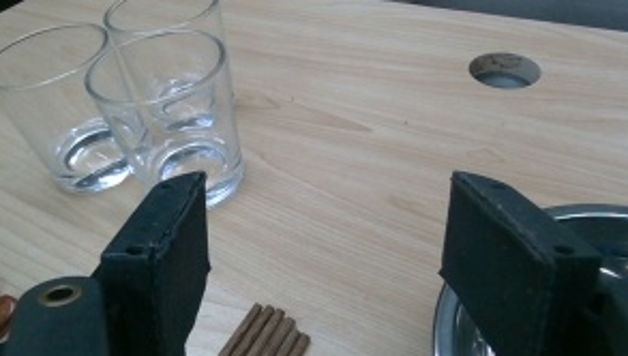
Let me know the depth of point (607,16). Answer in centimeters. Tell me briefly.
Its depth is about 150.9cm.
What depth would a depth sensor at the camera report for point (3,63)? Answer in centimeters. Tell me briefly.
26.5cm.
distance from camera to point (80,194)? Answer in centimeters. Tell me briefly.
It's about 29.3cm away.
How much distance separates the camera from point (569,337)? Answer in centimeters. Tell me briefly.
Looks like 7.4cm.
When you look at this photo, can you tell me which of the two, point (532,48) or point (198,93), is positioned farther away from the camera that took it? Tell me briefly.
Point (532,48) lies farther out.
